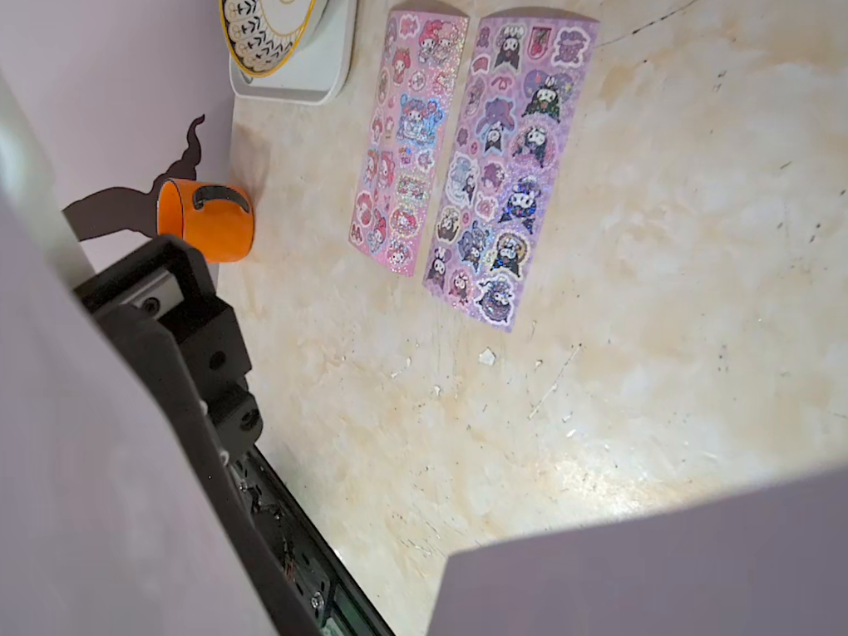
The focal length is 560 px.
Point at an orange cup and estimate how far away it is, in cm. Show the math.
Position in the image: (205, 213)
Opposite edges: (157, 215), (253, 228)
Apparent span = sqrt((253 - 157)^2 + (228 - 215)^2) = 97 px
Physical span: about 10.6 cm
Distance = focal length * physical span / apparent span = 560 * 10.6 / 97 = 61.2 cm
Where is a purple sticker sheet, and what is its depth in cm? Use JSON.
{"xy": [533, 54], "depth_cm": 32.4}
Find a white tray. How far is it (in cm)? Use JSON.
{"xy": [311, 75], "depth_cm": 50.7}
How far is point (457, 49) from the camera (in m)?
0.373
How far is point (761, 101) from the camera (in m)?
0.241
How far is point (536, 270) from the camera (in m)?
0.341
